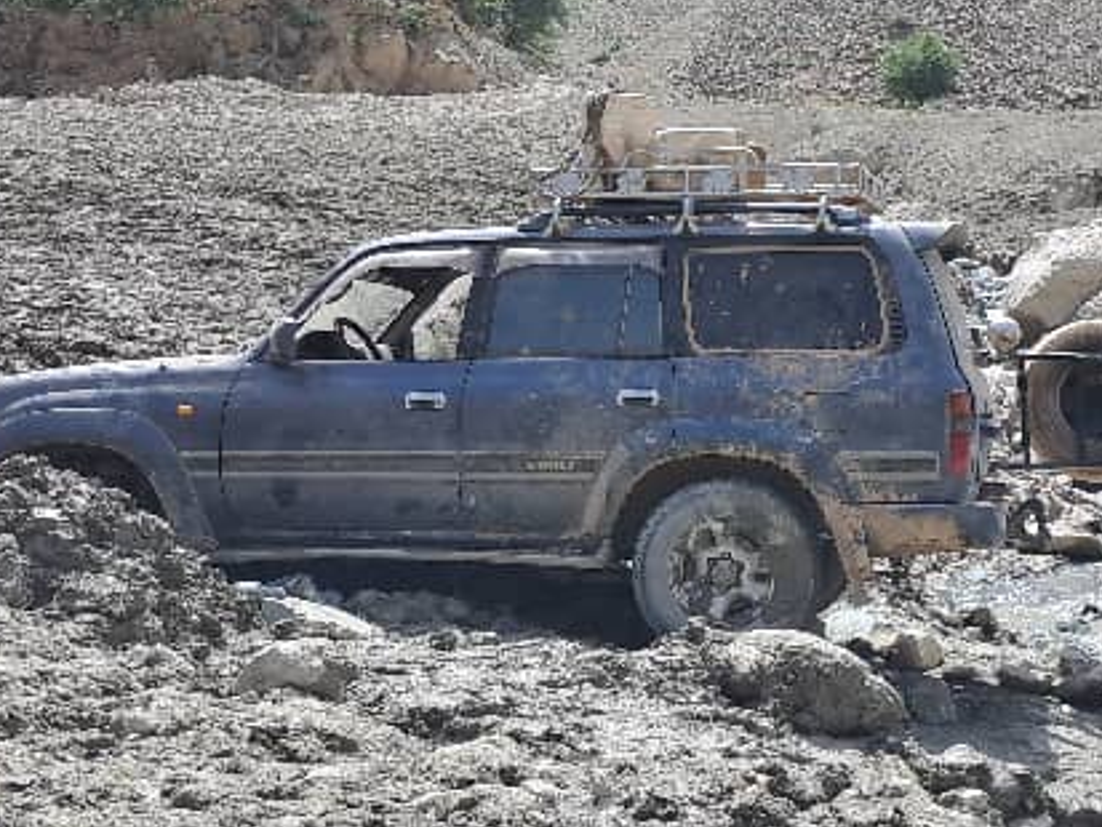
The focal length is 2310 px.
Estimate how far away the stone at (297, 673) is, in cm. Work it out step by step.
Opposite edges: (241, 664), (357, 675)
Real span ≈ 37.1 cm
Span in the image = √((357 − 241)² + (675 − 664)²) = 117 px
Depth = focal length × real span / span in the image = 2310 × 37.1 / 117 = 732.5 cm
